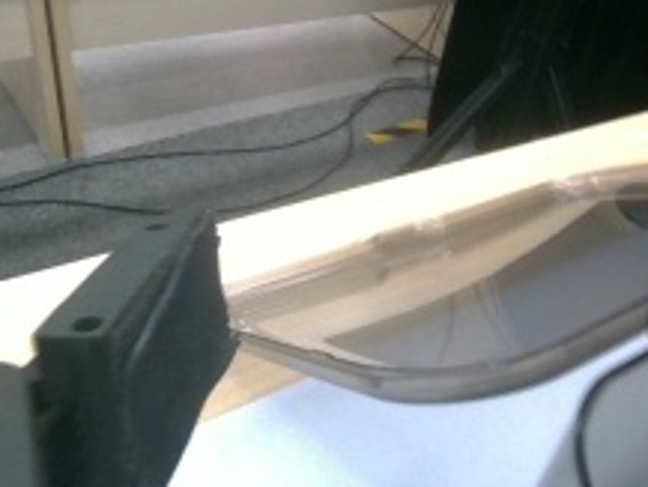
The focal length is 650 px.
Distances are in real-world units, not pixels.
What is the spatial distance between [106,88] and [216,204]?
0.465m

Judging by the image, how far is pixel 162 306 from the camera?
80mm

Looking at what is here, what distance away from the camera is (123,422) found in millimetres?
71

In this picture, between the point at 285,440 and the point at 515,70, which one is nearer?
the point at 285,440

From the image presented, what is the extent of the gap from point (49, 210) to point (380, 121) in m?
0.849

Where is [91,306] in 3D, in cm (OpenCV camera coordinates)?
(-2.6, 0.7, 7.5)

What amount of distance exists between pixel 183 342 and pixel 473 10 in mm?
1311

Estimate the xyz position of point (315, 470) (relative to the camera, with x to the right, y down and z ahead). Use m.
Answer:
(-0.002, 0.062, 0.182)

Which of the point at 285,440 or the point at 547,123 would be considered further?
the point at 547,123

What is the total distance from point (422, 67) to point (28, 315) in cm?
184.9

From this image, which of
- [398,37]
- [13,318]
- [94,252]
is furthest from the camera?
[398,37]

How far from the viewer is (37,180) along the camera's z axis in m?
1.344

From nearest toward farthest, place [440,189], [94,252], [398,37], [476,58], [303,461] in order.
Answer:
[303,461] < [440,189] < [94,252] < [476,58] < [398,37]

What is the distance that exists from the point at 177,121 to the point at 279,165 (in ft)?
0.939

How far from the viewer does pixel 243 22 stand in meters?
1.394

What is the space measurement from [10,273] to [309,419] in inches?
43.39

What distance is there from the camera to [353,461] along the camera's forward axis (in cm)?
18.4

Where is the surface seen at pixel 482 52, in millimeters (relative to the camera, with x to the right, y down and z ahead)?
(340, -409, 1344)

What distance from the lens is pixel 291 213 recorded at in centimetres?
30.5

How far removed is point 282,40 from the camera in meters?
1.784

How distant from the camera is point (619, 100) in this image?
4.543 feet

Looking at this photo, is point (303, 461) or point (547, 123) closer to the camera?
point (303, 461)

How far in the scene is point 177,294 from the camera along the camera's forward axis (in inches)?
3.30
